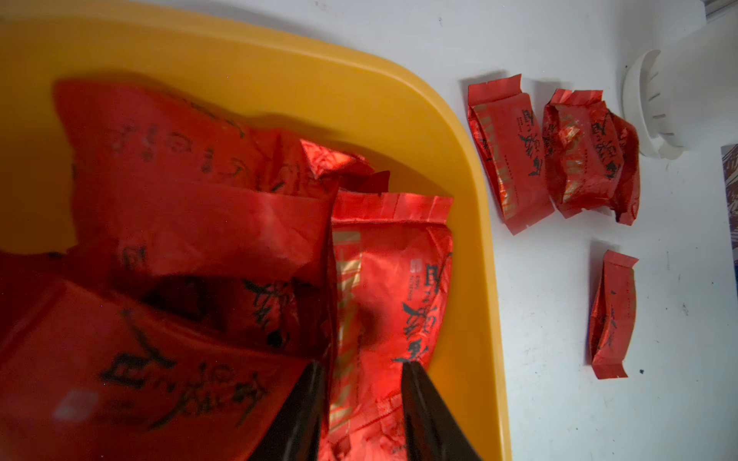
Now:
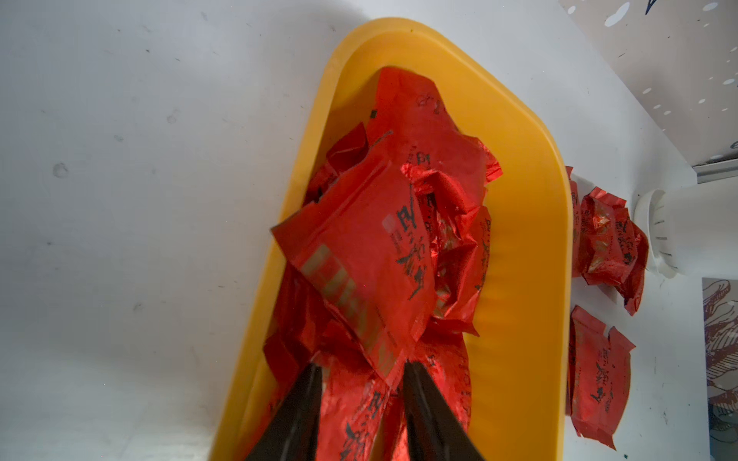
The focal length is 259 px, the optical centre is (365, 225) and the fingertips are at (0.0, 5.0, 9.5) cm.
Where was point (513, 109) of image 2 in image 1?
[338, 66]
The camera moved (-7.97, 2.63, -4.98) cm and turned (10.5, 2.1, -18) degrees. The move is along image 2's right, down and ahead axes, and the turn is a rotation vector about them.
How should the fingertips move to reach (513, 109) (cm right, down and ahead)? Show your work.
Same point in image 1: (338, 66)
Lens distortion: small
Corrected for the turn = (338, 66) rotated by (-10.5, -2.1, 18) degrees = (370, 123)
Shift in x = 370 - 513 = -143 px
Pixels from centre = 370 - 365 = 5 px
Depth = (focal length * move right - pixels from centre * move ahead) / shift = (259 * (-7.97) - 5 * (-4.98)) / (-143) = (-2064.23 - (-24.9)) / (-143) = -2039.33 / (-143) = 14.3 cm
Right of the camera ~ 8.2 cm
Down from the camera ~ -6.0 cm
From the fingertips = (right, down, depth) - fingertips = (8.2, -6.0, 14.3) - (0.0, 5.0, 9.5) = (8.2, -11.0, 4.8) cm
Between the fingers? no
